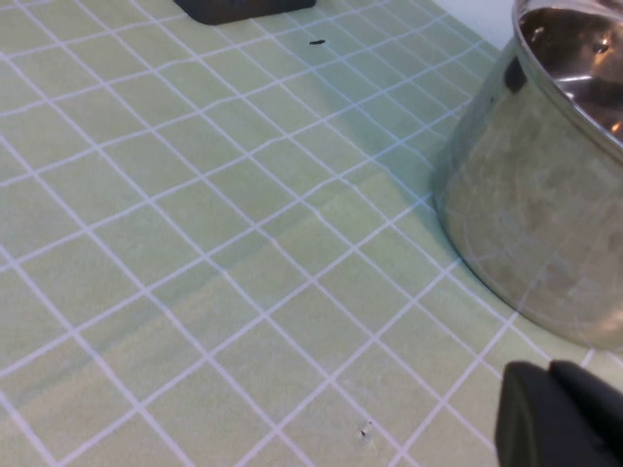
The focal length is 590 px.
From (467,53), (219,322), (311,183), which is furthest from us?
(467,53)

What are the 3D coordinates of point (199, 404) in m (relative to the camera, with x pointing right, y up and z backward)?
(-0.051, -0.073, -0.272)

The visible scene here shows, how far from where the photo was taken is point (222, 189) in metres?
0.364

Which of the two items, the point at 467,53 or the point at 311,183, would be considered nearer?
the point at 311,183

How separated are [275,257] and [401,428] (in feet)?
0.382

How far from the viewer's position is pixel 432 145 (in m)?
0.466

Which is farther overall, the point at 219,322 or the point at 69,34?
the point at 69,34

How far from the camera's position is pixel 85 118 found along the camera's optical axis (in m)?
0.367

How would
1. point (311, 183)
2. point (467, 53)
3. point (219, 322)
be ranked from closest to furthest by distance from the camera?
point (219, 322) < point (311, 183) < point (467, 53)

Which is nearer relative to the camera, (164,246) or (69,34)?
(164,246)

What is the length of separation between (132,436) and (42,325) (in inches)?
2.68

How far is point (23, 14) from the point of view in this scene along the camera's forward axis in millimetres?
415

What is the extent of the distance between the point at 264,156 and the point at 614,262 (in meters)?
0.219

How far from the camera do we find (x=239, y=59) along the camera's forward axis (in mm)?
460

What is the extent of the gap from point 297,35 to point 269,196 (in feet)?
0.672

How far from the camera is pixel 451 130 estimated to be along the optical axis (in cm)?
49.0

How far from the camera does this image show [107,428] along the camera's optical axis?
0.253 m

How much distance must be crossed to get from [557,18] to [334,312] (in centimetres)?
26.0

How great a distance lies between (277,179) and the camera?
38.5cm

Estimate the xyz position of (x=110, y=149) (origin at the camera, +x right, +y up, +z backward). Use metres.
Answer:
(-0.120, 0.058, -0.358)

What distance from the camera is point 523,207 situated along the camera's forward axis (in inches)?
13.05

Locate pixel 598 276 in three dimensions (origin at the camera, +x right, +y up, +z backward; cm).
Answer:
(15.6, -1.7, -32.2)

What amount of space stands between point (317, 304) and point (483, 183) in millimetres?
123
